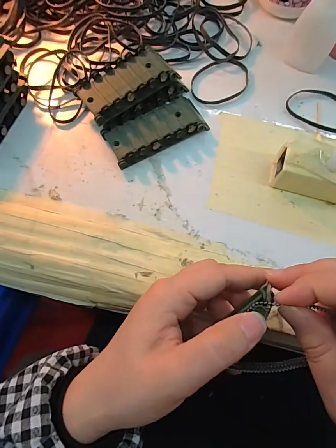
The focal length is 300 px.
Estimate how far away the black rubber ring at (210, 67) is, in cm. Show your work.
Opposite edges: (190, 82), (248, 82)
Physical span ≈ 6.1 cm
Span in the image = 248 - 190 = 58 px
Distance = focal length · physical span / span in the image = 300 · 6.1 / 58 = 31.6 cm
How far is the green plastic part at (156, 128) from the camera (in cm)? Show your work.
Opposite edges: (113, 151), (198, 111)
Physical span ≈ 9.0 cm
Span in the image = √((198 - 113)² + (151 - 111)²) = 94 px
Distance = focal length · physical span / span in the image = 300 · 9.0 / 94 = 28.7 cm
